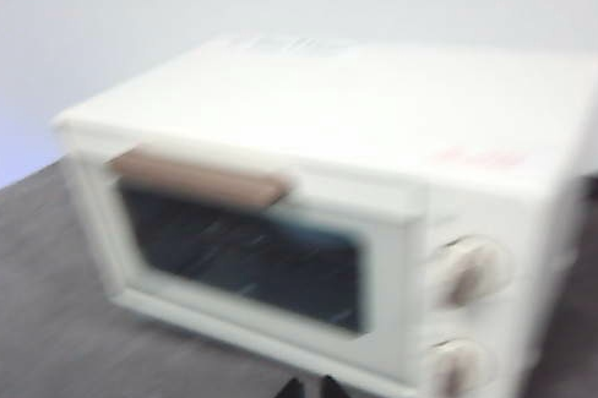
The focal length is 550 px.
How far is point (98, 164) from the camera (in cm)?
42.6
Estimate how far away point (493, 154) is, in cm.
29.5
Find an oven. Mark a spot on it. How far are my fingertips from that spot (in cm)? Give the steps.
Where the fingertips would meet: at (313, 394), depth ≈ 12.3 cm
Oven: at (398, 104), depth ≈ 36.6 cm
Ahead = object depth − fingertip depth = 36.6 − 12.3 = 24.3 cm
Right of the fingertips ≈ 5.9 cm
Down from the fingertips ≈ -13.4 cm
Straight-line distance = √(ahead² + right² + down²) = √(24.3² + 5.9² + (-13.4)²) = 28.4 cm
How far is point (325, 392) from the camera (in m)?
0.110
